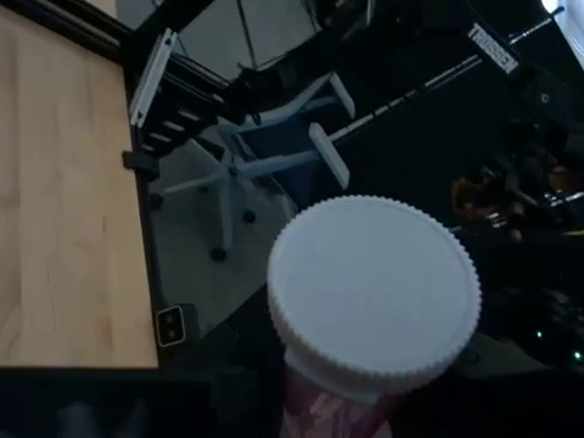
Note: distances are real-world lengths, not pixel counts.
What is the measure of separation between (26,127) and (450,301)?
21.01 inches

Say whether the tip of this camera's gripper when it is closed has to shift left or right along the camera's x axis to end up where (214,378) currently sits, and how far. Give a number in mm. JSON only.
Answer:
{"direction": "left", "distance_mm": 21}

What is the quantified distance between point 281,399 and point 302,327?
0.020m

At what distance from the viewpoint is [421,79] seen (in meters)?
2.332

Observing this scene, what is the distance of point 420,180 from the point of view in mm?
2181

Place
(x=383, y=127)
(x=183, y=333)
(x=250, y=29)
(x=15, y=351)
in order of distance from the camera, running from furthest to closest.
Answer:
1. (x=250, y=29)
2. (x=383, y=127)
3. (x=183, y=333)
4. (x=15, y=351)

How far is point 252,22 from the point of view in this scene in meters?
3.521

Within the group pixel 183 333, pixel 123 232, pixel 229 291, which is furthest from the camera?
pixel 229 291

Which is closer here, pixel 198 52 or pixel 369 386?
pixel 369 386

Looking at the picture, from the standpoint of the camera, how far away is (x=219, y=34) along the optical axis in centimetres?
297.0

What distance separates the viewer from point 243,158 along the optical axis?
1602 mm

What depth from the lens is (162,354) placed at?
0.487 metres

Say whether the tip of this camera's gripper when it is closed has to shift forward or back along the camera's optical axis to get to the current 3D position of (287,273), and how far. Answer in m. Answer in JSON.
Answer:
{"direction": "back", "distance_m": 0.035}

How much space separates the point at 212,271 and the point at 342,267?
186.7 centimetres

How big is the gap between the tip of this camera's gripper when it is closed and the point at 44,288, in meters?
0.407

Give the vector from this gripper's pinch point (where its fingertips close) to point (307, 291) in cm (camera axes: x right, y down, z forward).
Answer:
(-0.9, -0.7, -3.6)

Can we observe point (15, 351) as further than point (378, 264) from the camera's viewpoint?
Yes

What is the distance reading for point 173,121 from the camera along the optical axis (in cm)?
78.0

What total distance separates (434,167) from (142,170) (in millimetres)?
1892

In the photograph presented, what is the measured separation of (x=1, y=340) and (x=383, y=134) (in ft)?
7.483

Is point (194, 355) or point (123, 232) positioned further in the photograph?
point (123, 232)

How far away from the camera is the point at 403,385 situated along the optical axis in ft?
0.223

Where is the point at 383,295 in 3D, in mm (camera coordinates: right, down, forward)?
(17, 14, 73)

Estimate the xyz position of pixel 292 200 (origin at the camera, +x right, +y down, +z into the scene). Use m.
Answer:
(0.004, -0.081, 1.711)

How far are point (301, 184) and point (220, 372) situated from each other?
5.376 feet

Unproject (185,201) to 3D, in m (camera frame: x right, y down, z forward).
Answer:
(-0.514, -0.085, 1.914)

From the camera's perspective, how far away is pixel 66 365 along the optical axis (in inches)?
15.71
